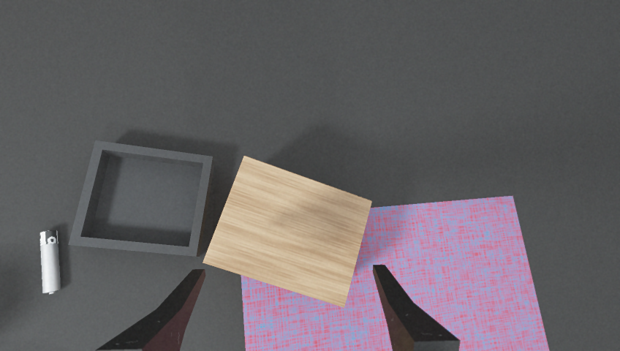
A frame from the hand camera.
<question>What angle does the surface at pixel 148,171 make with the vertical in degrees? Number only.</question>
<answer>90</answer>
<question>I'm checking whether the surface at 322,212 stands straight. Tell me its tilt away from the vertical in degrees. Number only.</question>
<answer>90</answer>
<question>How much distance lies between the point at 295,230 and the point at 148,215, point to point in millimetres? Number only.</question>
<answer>126</answer>
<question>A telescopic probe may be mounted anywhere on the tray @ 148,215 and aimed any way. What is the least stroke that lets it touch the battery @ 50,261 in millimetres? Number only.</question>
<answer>14</answer>
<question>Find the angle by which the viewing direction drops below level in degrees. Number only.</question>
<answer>72</answer>
